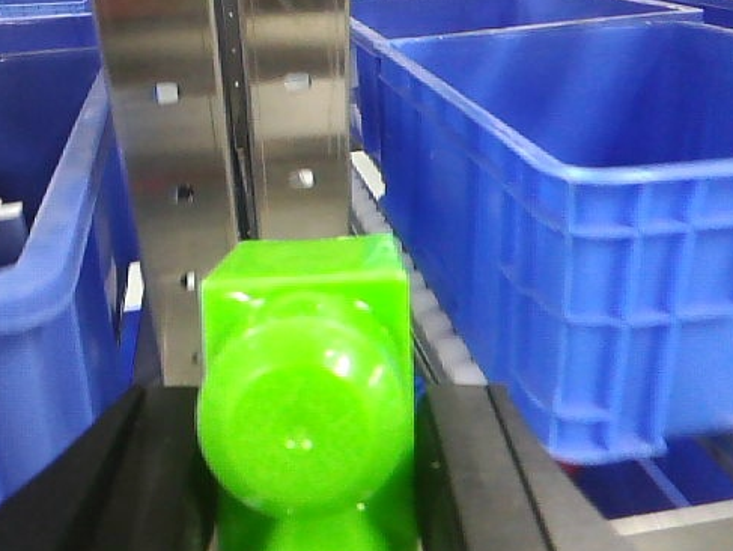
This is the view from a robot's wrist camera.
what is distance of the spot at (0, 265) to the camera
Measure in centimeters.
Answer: around 27 centimeters
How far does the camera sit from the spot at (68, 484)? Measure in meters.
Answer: around 0.08 meters
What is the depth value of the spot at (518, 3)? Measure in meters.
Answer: around 1.14 meters
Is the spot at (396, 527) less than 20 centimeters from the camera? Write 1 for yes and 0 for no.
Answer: 1
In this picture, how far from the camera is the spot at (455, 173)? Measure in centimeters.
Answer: around 49 centimeters
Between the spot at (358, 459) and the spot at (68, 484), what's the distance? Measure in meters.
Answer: around 0.03 meters
